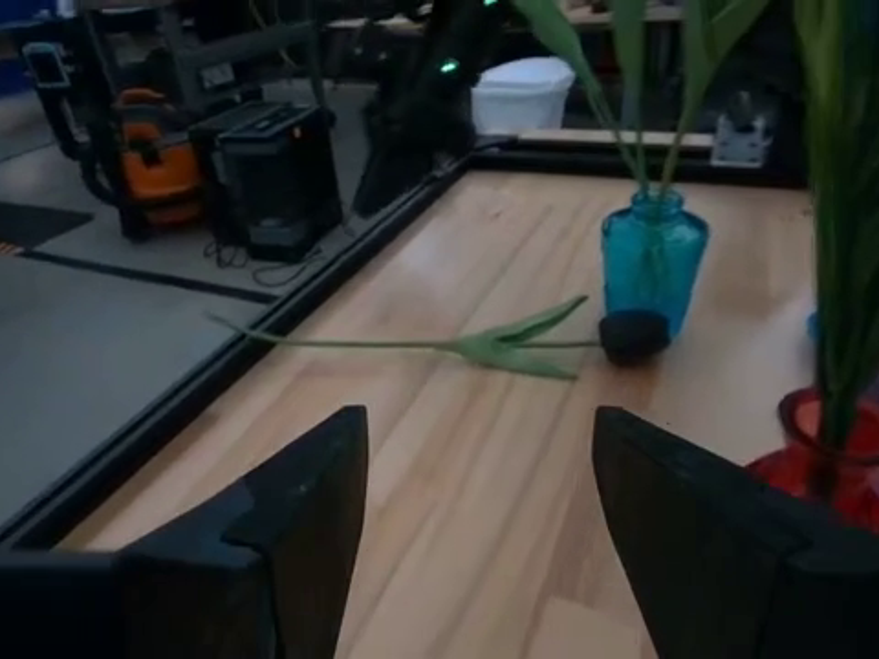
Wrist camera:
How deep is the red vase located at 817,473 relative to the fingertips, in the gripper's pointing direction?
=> 7 cm
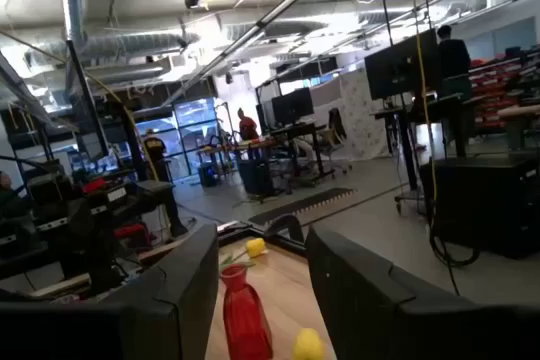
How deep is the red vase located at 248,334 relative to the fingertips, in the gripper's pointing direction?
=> 20 cm
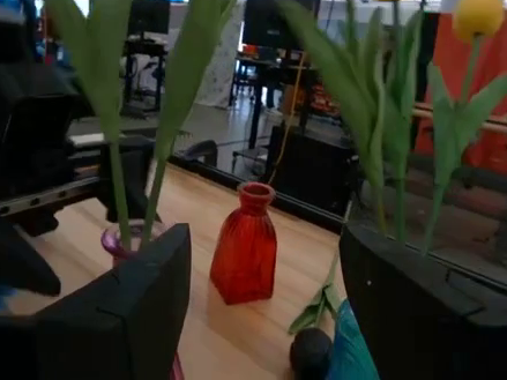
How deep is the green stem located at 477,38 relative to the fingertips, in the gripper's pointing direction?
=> 18 cm
